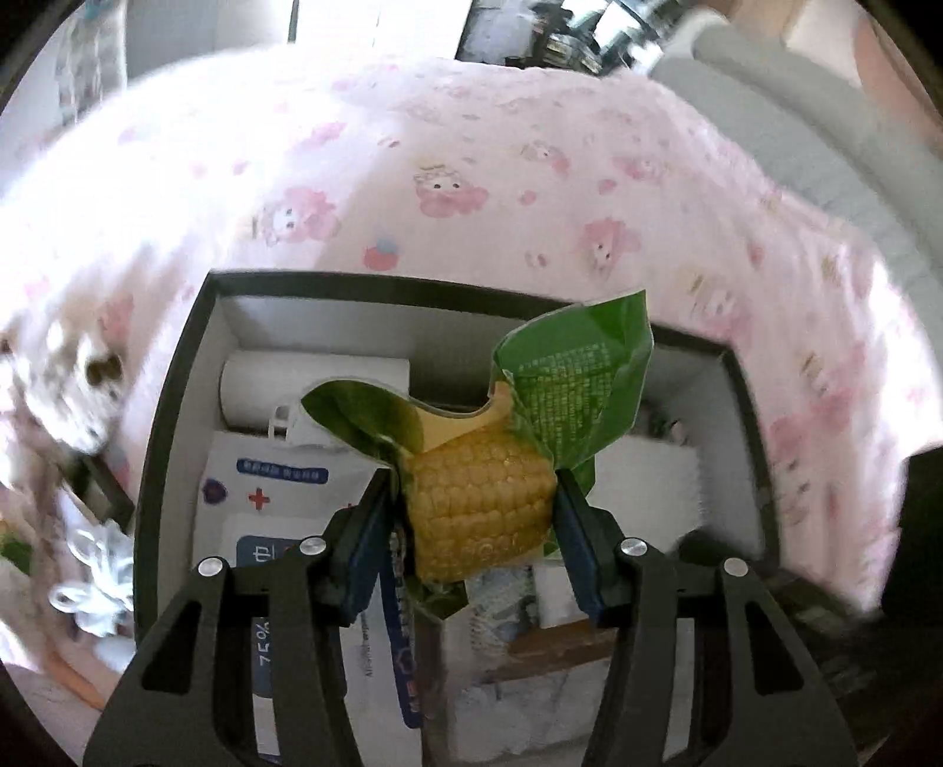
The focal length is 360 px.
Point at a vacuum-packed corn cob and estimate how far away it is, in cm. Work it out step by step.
Location: (479, 496)
Edges: (412, 527), (553, 470)
Apparent size = √((553 - 412)² + (527 - 470)²) = 152 px
True size ≈ 4.7 cm
Depth = focal length · true size / apparent size = 360 · 4.7 / 152 = 11.1 cm
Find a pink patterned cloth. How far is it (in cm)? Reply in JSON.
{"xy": [564, 184], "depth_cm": 38.6}
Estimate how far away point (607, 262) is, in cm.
32.7
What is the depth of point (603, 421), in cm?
12.3
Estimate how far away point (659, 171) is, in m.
0.37
